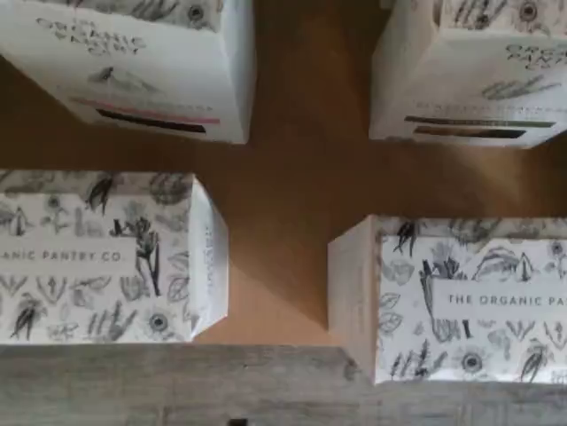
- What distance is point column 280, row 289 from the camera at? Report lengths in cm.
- ~38.3 centimeters
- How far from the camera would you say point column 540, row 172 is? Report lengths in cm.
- ~40.0 centimeters
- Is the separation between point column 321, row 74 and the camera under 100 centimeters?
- Yes
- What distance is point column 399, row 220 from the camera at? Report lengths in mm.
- ~206 millimeters
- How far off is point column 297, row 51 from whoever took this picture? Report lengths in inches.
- ~15.8 inches
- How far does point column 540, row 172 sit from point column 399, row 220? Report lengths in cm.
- ~24.5 centimeters
